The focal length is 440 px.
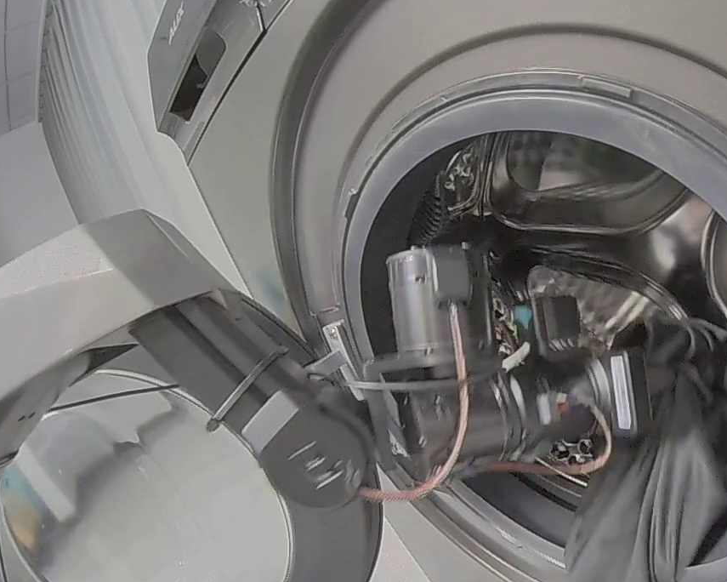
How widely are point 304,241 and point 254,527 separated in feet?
0.805

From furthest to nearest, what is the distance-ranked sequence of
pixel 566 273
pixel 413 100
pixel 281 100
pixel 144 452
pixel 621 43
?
pixel 566 273
pixel 144 452
pixel 281 100
pixel 413 100
pixel 621 43

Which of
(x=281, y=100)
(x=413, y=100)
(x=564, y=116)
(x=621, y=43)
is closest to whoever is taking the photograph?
(x=621, y=43)

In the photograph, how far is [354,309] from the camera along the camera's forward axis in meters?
0.316

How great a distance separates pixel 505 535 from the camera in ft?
1.029

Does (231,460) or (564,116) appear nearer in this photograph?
(564,116)

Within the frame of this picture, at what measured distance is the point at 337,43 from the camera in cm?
23.1

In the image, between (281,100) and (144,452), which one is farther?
(144,452)

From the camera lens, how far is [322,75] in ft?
0.821

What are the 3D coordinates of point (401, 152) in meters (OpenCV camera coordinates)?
(0.016, -0.068, 0.224)

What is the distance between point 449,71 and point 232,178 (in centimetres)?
22.7

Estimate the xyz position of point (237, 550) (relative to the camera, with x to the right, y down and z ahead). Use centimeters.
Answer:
(-13.1, 22.5, 37.3)

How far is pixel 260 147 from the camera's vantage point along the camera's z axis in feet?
1.048

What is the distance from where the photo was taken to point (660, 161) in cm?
12.9

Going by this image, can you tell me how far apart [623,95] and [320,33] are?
0.158 meters

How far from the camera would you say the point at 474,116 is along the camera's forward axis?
0.184m

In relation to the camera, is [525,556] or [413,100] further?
[525,556]

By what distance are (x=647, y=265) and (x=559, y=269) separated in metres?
0.122

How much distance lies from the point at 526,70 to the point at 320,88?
12.8 centimetres

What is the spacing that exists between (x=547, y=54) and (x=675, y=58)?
0.157 feet

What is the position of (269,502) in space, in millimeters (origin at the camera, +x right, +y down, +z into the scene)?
(-89, 172, 361)

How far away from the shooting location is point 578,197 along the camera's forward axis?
1.467 ft

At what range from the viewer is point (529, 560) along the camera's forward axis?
0.985 ft
